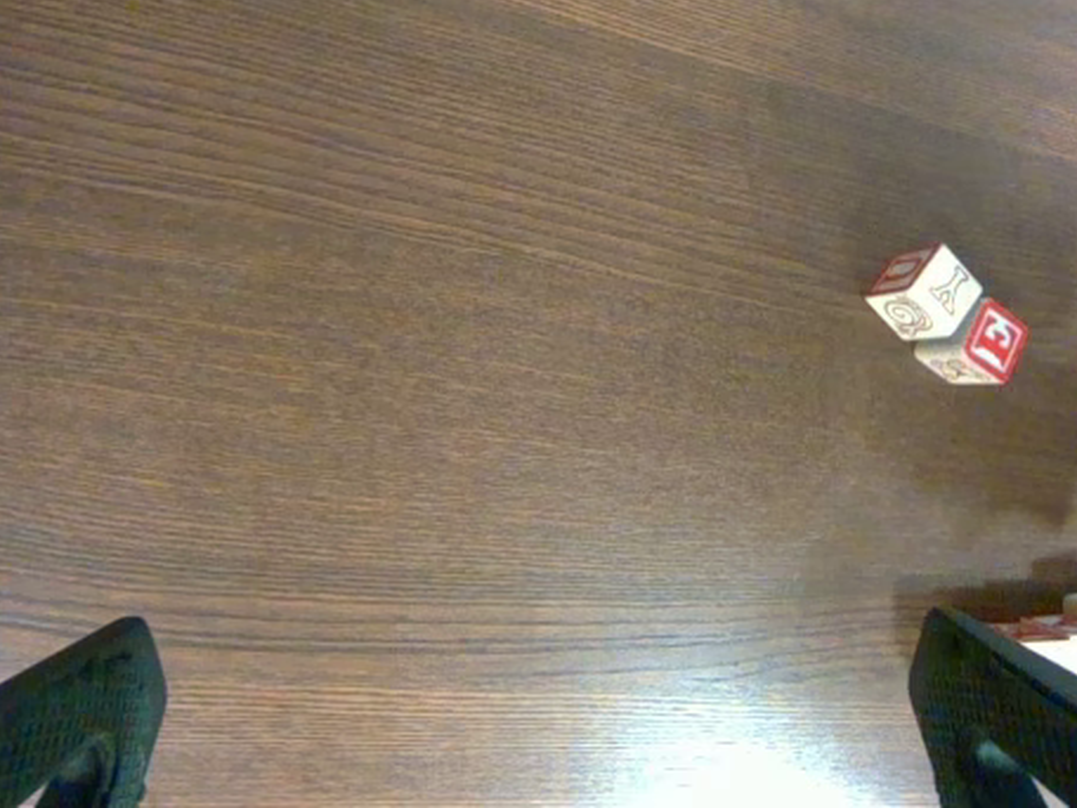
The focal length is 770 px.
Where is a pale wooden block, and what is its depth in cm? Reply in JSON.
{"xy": [927, 289], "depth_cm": 33.6}
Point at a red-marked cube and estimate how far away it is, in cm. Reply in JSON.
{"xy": [974, 357], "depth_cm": 34.4}
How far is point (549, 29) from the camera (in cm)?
31.9
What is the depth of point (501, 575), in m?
0.311
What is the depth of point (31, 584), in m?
0.263
